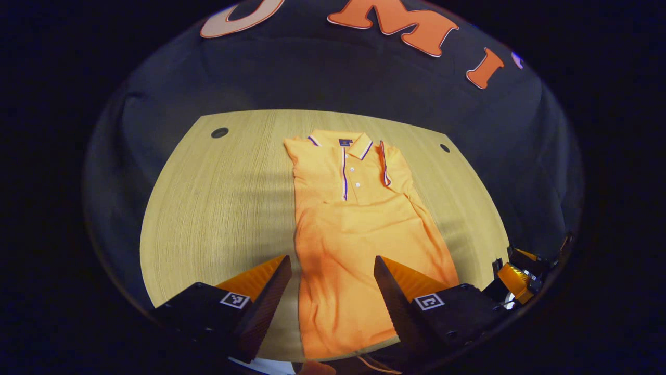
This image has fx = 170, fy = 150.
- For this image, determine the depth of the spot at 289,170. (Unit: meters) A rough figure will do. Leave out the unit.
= 0.35
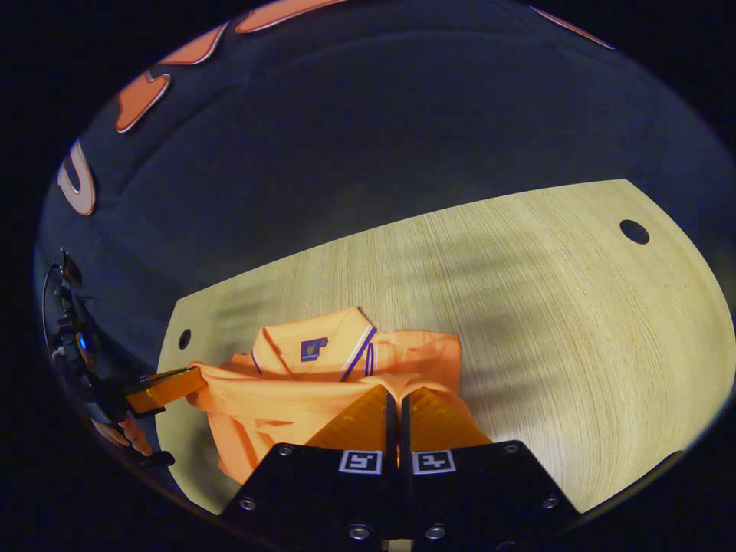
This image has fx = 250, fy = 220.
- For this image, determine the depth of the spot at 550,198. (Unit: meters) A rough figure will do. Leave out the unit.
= 0.28
